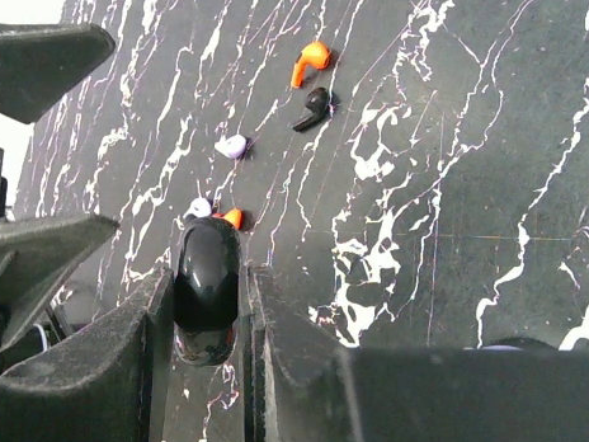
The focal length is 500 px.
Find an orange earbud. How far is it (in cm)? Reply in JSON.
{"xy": [315, 55], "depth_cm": 30.1}
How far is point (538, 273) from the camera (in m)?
0.208
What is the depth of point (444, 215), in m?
0.242
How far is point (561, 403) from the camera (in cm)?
3.2
